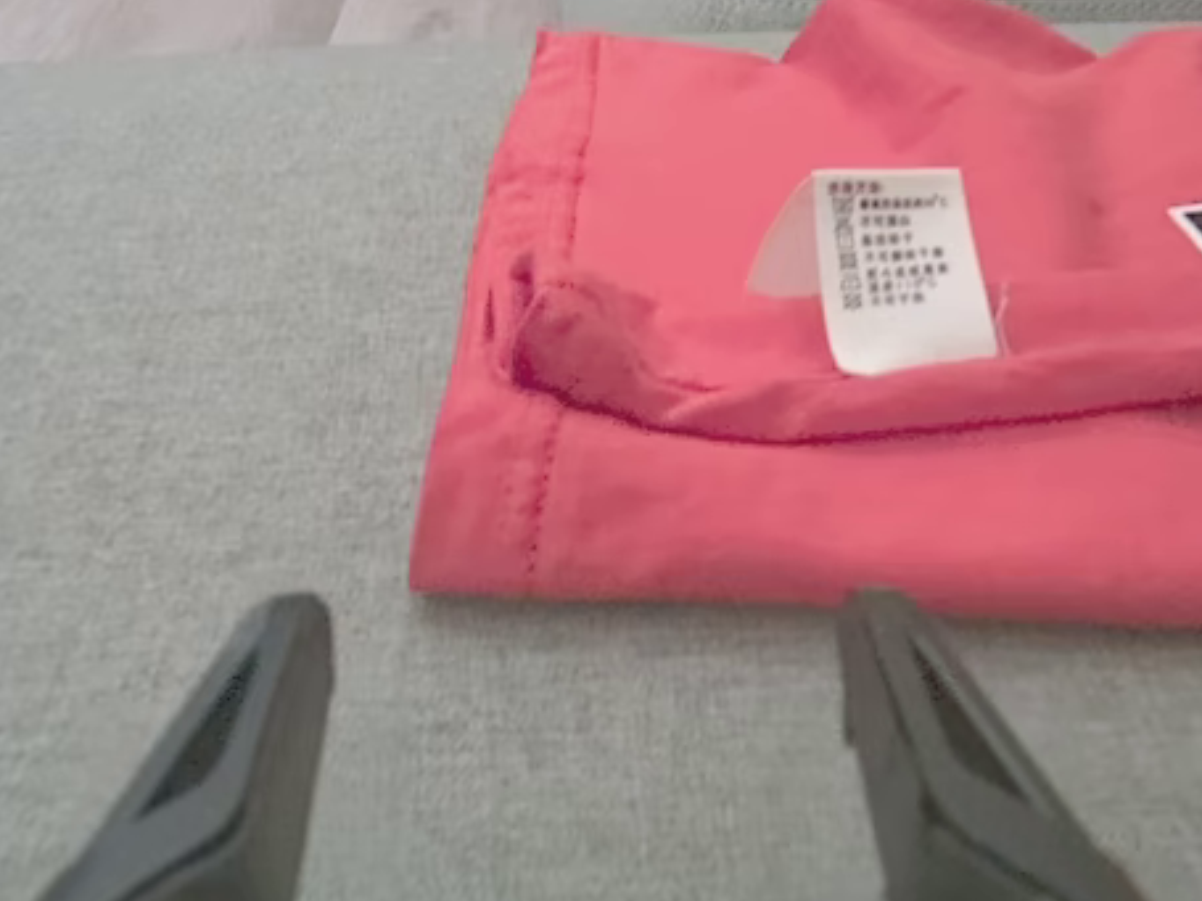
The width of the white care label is 25 millimetres.
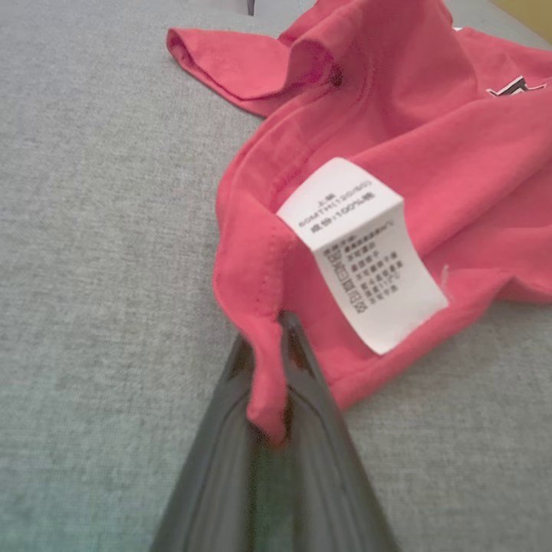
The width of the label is 26 millimetres.
